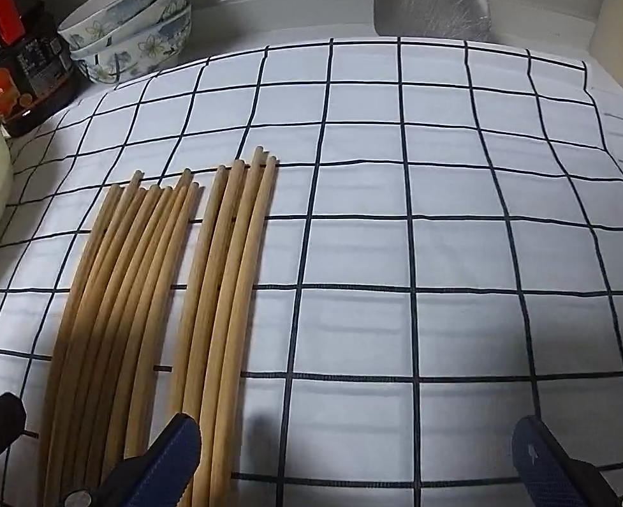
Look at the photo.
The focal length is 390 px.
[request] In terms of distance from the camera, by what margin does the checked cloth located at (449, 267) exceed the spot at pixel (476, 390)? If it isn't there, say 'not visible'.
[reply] 33 mm.
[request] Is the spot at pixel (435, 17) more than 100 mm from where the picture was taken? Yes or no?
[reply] Yes.
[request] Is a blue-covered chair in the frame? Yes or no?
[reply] No.
